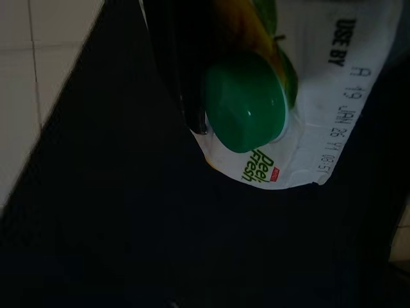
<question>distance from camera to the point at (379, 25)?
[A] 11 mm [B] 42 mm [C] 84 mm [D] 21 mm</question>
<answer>C</answer>
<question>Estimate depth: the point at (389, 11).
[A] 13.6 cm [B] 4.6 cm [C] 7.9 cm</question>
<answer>C</answer>
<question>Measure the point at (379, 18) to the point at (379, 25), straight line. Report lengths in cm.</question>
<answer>0.3 cm</answer>
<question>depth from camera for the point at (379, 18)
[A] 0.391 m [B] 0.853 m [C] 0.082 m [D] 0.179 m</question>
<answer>C</answer>
